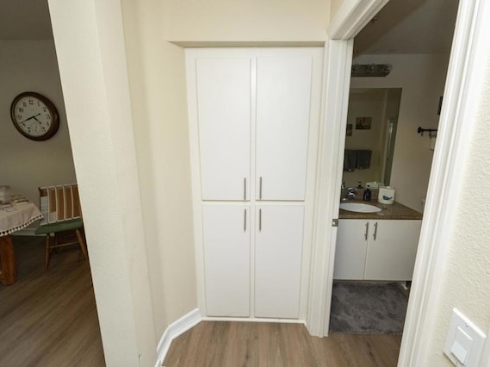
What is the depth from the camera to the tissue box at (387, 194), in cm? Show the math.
Opposite edges: (386, 186), (386, 204)
Physical size across the line of sight ≈ 20.2 cm
Size in pixels = 204 - 186 = 18 px
Focal length ≈ 220 px
Distance from the camera = focal length × physical size / size in pixels = 220 × 20.2 / 18 = 246.9 cm
